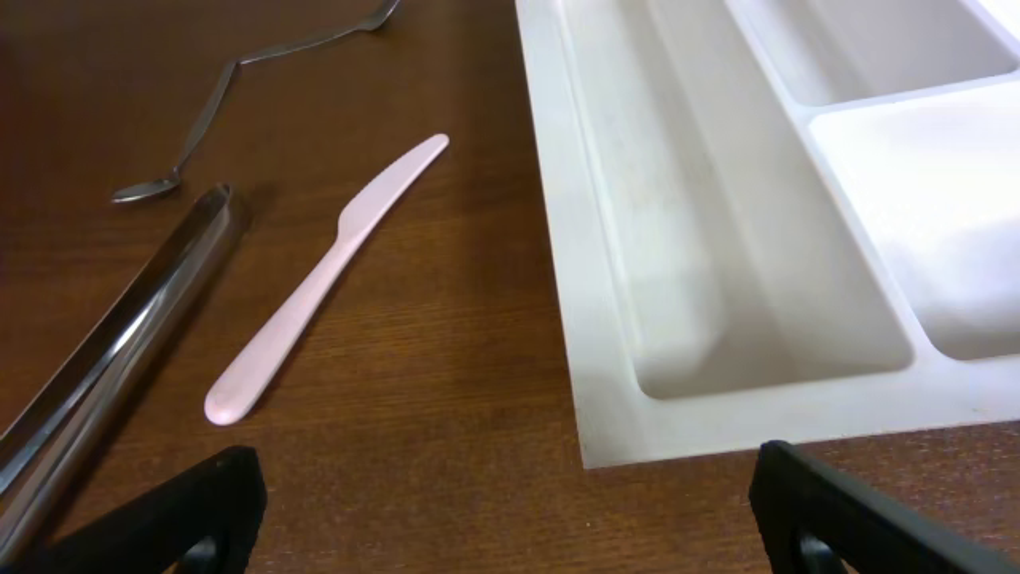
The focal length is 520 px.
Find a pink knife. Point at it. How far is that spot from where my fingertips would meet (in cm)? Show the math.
Where the fingertips would meet: pixel (507, 471), depth: about 9.5 cm
Pink knife: pixel (231, 397), depth: about 21.5 cm
Ahead = object depth - fingertip depth = 21.5 - 9.5 = 12.0 cm
Right of the fingertips: about -11.6 cm
Down from the fingertips: about 1.2 cm
Distance = sqrt(ahead^2 + right^2 + down^2) = sqrt(12.0^2 + (-11.6)^2 + 1.2^2) = 16.7 cm
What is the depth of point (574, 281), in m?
0.170
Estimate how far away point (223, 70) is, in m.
0.351
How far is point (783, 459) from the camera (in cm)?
8.6
